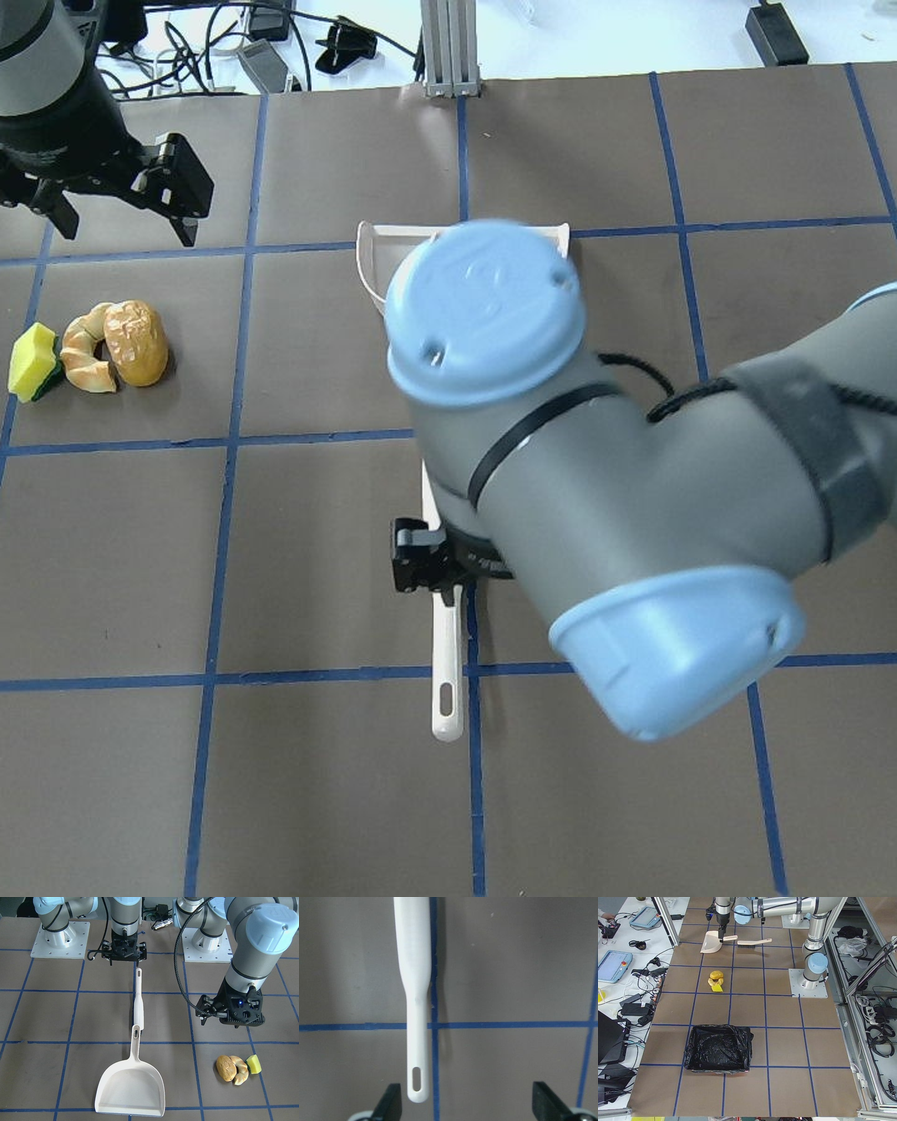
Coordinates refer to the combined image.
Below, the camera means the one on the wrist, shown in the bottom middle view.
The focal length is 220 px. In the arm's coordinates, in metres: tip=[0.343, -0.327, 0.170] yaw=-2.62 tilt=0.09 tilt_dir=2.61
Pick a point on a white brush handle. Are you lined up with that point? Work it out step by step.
White brush handle: pixel (413, 966)
Where the gripper would land: (452, 1027)
Gap right in the image ≈ -0.048 m
Gap up in the image ≈ 0.092 m
Image right, in the arm's axes = (cos(yaw), sin(yaw)) = (cos(-2.62), sin(-2.62)) = (-0.867, -0.498)
Image up, in the arm's axes = (-sin(yaw), cos(yaw)) = (0.498, -0.867)
Move = gap right · image right + gap up · image up = -0.048 · (-0.867, -0.498) + 0.092 · (0.498, -0.867) = (0.087, -0.056) m
New position = tip + move = (0.343, -0.327) + (0.087, -0.056) = (0.430, -0.383) m
Length of the move = √(0.087² + (-0.056)²) = 0.103 m
Lined up (within 0.02 m)? 0.103 ≥ 0.02, so no
